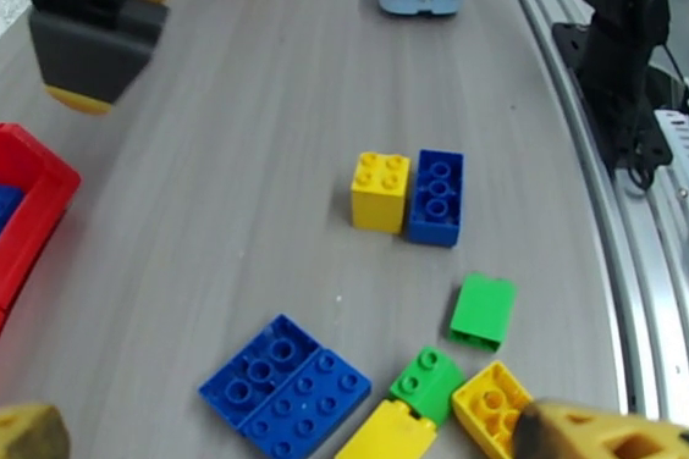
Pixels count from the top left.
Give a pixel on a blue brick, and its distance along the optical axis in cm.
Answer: (286, 388), 24.7 centimetres
